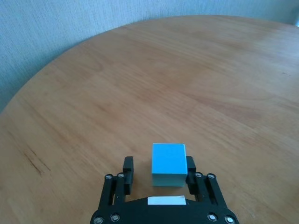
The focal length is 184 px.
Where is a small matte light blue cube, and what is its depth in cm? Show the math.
Position in the image: (168, 164)
Edges: (169, 143), (169, 186)
Size in pixels = 186 - 143 = 43 px
True size: about 4.0 cm
Depth = focal length * true size / size in pixels = 184 * 4.0 / 43 = 17.1 cm
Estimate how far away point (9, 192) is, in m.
0.181
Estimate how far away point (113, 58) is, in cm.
33.3
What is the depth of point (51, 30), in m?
0.345
